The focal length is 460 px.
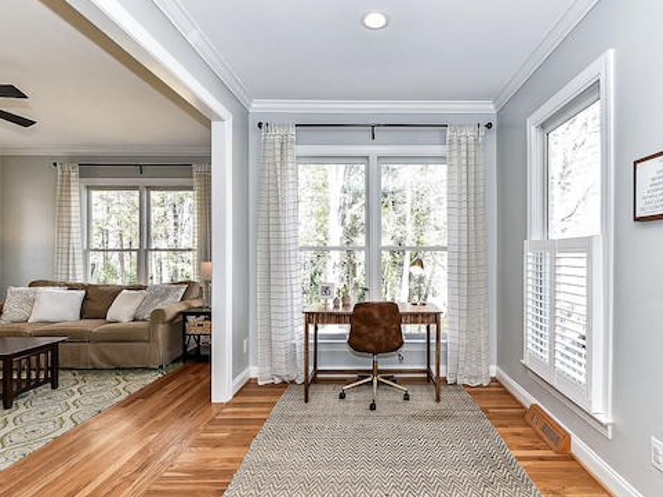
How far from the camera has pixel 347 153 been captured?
445cm

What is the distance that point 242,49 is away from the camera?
3261mm

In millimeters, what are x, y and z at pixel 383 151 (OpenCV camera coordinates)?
(510, -938, 4413)

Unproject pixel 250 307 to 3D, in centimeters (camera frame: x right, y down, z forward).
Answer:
(-75, 56, 438)

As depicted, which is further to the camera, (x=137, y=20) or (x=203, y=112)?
(x=203, y=112)

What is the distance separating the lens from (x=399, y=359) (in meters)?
4.41

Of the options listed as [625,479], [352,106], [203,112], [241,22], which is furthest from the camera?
[352,106]

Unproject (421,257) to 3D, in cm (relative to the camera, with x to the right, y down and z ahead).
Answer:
(91, 9, 449)

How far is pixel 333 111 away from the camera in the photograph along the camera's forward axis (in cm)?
435

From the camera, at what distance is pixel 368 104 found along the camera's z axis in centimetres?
425

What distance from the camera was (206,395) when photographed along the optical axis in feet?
13.1

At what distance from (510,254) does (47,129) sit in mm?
5369

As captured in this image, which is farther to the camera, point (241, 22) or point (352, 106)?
point (352, 106)

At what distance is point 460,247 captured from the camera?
4.10 m

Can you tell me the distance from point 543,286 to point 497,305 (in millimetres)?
1135

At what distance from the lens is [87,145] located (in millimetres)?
6369

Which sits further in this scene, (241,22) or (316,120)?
(316,120)

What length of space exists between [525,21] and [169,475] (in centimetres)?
336

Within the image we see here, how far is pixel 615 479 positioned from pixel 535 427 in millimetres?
867

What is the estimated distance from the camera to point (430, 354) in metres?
4.29

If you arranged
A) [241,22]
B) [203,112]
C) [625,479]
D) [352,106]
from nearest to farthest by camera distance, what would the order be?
1. [625,479]
2. [241,22]
3. [203,112]
4. [352,106]

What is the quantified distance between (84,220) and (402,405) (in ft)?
17.1

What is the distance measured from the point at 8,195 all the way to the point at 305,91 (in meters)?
4.94
